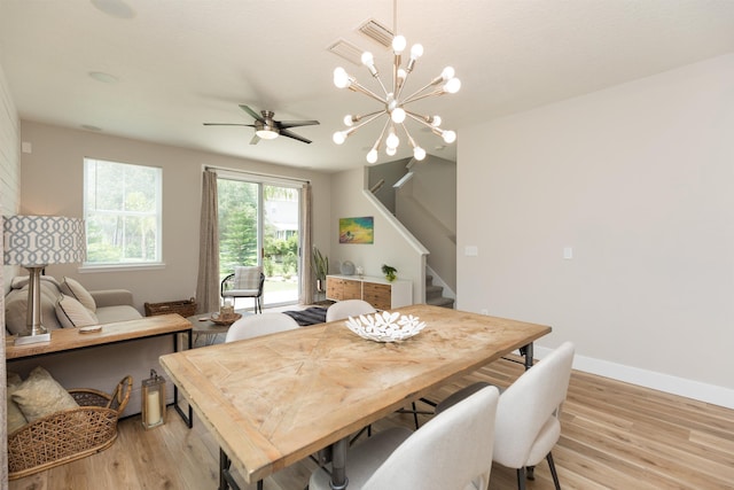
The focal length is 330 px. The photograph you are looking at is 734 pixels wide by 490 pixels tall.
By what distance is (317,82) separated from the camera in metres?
2.96

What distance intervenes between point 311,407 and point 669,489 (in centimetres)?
194

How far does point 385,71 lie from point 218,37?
128 centimetres

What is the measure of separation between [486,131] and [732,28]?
1.96 metres

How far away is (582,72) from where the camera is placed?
9.00 ft

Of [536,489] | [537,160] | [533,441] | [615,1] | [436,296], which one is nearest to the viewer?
[533,441]

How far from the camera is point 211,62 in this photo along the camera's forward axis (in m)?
2.63

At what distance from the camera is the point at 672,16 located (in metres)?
2.07

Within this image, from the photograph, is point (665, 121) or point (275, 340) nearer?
point (275, 340)

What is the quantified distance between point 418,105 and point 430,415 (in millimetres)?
2888

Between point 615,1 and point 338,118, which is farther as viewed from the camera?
point 338,118

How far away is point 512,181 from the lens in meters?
3.65

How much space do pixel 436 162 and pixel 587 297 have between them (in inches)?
161

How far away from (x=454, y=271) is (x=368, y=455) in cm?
505

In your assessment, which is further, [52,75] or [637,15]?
[52,75]

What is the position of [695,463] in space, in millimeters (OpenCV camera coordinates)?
(1848, 1226, 1870)

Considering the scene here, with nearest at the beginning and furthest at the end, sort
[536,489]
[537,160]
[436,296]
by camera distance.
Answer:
[536,489]
[537,160]
[436,296]

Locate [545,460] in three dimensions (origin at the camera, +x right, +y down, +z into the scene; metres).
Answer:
(1.03, 1.24, 1.91)

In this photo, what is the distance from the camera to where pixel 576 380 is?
2.97m

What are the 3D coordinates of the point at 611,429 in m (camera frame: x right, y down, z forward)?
(1.60, 1.21, 2.18)

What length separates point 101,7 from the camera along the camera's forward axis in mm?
2012

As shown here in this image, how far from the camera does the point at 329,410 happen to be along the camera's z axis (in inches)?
39.1

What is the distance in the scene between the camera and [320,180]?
6.89 meters
